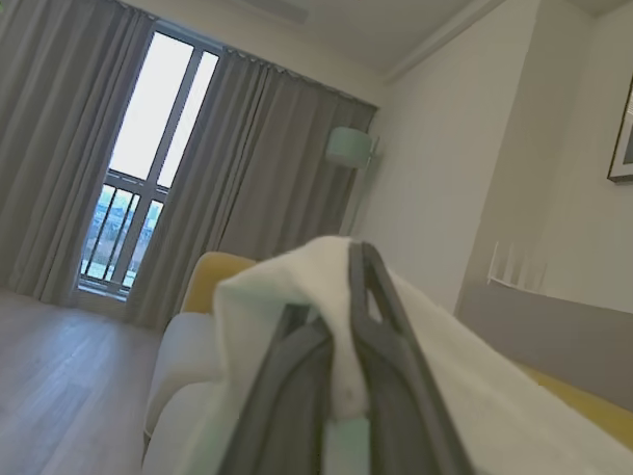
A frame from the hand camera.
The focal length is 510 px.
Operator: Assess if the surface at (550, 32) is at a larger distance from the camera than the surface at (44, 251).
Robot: no
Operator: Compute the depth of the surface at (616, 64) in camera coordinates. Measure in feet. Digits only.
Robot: 6.1
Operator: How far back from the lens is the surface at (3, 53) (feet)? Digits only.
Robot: 10.7
